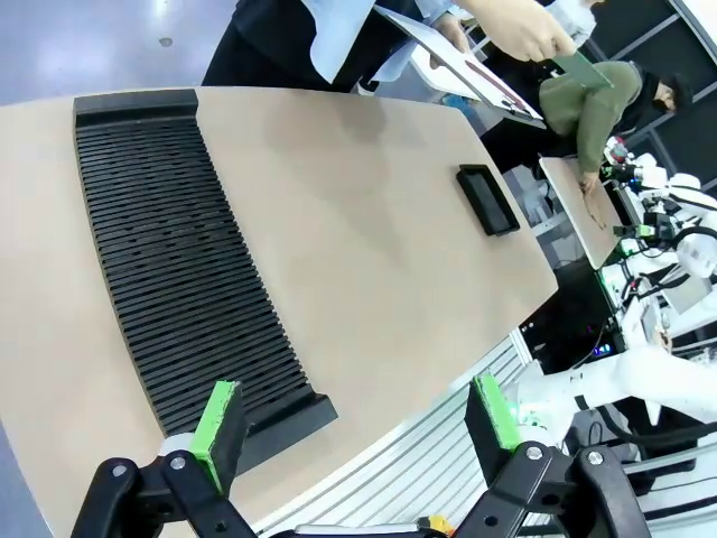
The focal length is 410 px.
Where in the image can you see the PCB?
(584, 70)

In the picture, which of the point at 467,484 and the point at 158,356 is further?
the point at 467,484

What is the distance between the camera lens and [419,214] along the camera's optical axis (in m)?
0.772

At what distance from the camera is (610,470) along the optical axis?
0.083 metres

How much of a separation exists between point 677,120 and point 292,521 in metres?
4.678

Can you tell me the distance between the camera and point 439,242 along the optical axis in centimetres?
77.6

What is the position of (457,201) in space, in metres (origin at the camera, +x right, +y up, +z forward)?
(0.223, 0.166, 0.883)

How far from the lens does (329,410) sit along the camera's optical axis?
441 mm

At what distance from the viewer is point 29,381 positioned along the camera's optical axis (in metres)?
0.294

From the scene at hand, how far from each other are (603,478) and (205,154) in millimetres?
547

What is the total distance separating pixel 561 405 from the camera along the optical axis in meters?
0.891

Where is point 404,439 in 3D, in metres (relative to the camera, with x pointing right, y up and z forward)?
(0.089, -0.313, 0.726)

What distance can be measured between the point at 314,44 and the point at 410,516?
87.1 centimetres

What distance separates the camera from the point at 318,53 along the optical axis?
634mm

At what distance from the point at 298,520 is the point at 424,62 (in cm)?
125.3

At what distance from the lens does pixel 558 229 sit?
188.9 cm

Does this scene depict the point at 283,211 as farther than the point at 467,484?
No

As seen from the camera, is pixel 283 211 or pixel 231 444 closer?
pixel 231 444
